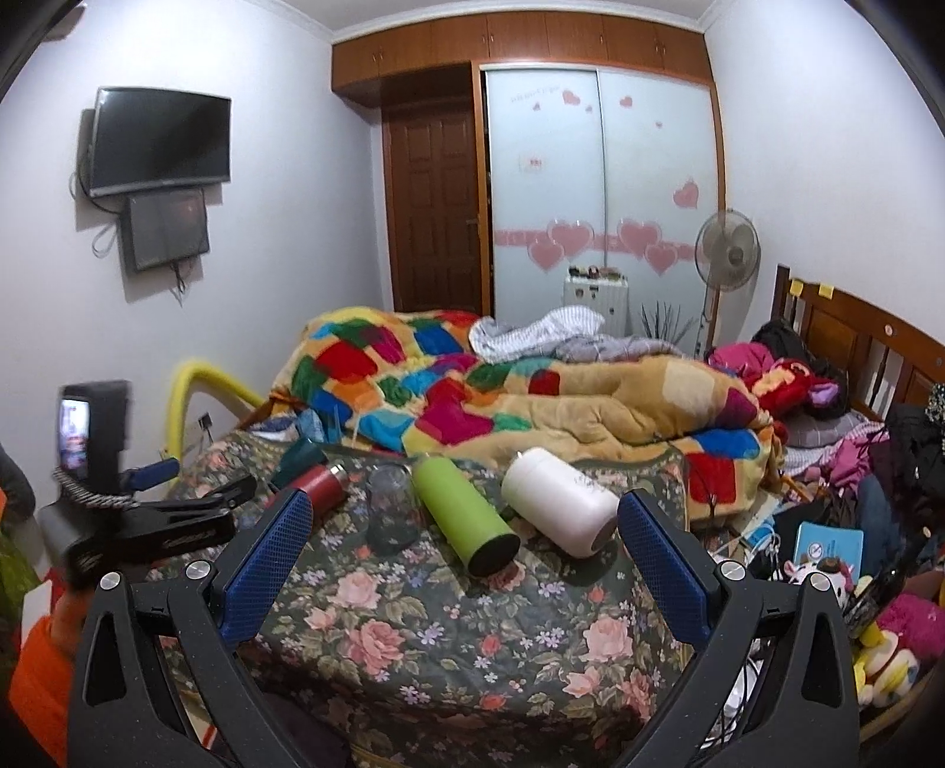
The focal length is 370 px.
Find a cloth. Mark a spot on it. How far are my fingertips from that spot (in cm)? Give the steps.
Where the fingertips would meet: at (463, 491), depth ≈ 12.9 cm
Cloth: at (497, 342), depth ≈ 116.4 cm
Ahead = object depth - fingertip depth = 116.4 - 12.9 = 103.5 cm
Right of the fingertips ≈ 11.5 cm
Down from the fingertips ≈ -19.0 cm
Straight-line distance = √(ahead² + right² + down²) = √(103.5² + 11.5² + (-19.0)²) = 105.9 cm
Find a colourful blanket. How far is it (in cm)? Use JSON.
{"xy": [401, 380], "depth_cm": 102.0}
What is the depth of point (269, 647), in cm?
28.3
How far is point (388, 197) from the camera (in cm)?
270.0
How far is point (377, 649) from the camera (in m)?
0.291
